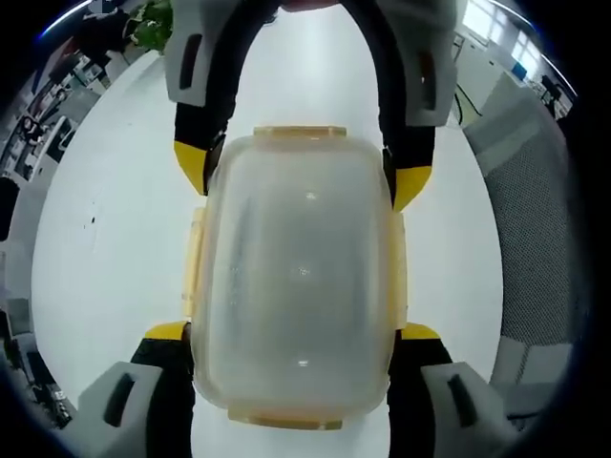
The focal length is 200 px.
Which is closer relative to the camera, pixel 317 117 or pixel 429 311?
pixel 429 311

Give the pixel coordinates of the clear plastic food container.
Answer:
(298, 277)

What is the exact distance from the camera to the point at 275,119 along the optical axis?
0.730ft

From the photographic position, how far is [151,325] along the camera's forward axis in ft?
0.504

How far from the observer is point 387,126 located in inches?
3.01

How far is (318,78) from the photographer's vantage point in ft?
0.827

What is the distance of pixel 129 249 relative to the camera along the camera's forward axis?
0.180 meters

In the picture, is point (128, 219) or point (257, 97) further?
point (257, 97)

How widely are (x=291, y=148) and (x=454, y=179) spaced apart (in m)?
0.202

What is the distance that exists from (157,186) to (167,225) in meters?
0.063

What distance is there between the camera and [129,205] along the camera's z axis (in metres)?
0.198

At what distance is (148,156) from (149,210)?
0.101 meters

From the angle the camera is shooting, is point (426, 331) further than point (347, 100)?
No

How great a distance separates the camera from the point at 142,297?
16.3 cm

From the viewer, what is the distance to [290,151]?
0.148 meters

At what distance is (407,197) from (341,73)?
0.288m

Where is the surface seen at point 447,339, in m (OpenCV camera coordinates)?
(0.144, 0.107, 0.138)

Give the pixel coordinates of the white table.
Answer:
(105,239)

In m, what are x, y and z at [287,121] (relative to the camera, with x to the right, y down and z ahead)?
(-0.016, -0.132, 0.220)

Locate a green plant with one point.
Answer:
(151, 27)
